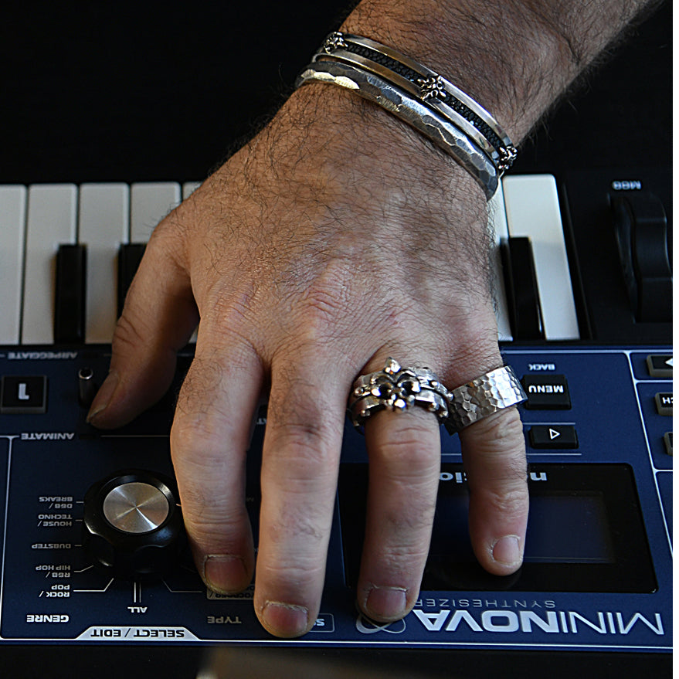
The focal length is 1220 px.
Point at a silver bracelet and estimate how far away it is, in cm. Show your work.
Pixel: (409, 115)
Edges: (317, 61), (498, 172)
Size in the image = √((498 - 317)² + (172 - 61)²) = 212 px
Real size ≈ 6.9 cm
Distance from the camera = focal length · real size / size in the image = 1220 · 6.9 / 212 = 39.7 cm
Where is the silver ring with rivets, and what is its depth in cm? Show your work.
Pixel: (398, 392)
Edges: (350, 395), (446, 389)
Size in the image = √((446 - 350)² + (395 - 389)²) = 96 px
Real size ≈ 2.8 cm
Distance from the camera = focal length · real size / size in the image = 1220 · 2.8 / 96 = 35.6 cm
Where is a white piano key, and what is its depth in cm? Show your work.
Pixel: (547, 249)
Edges: (525, 174), (567, 338)
Size in the image = √((567 - 525)² + (338 - 174)²) = 169 px
Real size ≈ 6.1 cm
Distance from the camera = focal length · real size / size in the image = 1220 · 6.1 / 169 = 44.0 cm
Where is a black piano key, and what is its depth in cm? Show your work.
Pixel: (522, 290)
Edges: (515, 237), (529, 339)
Size in the image = √((529 - 515)² + (339 - 237)²) = 103 px
Real size ≈ 3.6 cm
Distance from the camera = focal length · real size / size in the image = 1220 · 3.6 / 103 = 42.6 cm
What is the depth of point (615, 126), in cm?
47.8
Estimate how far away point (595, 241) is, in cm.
43.6
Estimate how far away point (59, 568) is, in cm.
36.7
